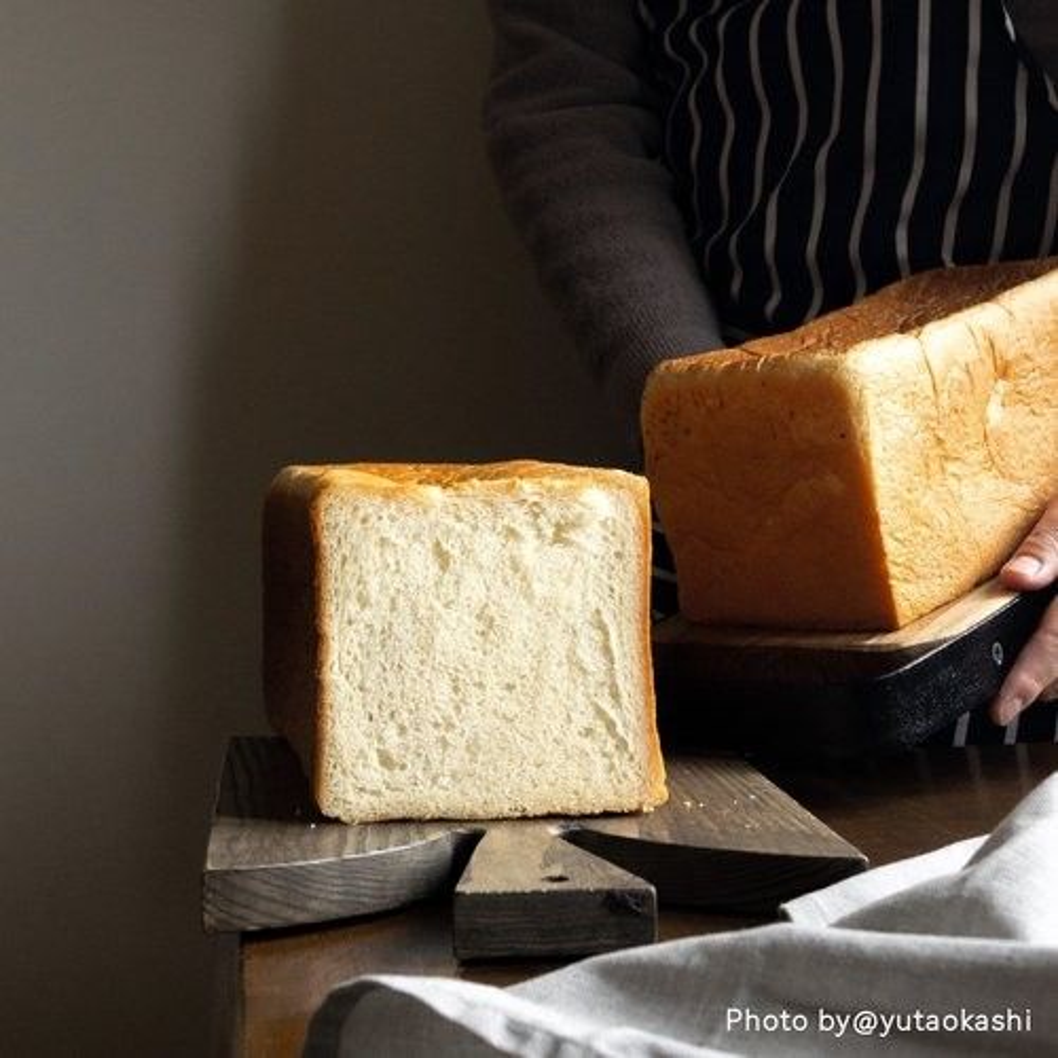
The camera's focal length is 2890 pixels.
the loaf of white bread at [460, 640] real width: 13.1 centimetres
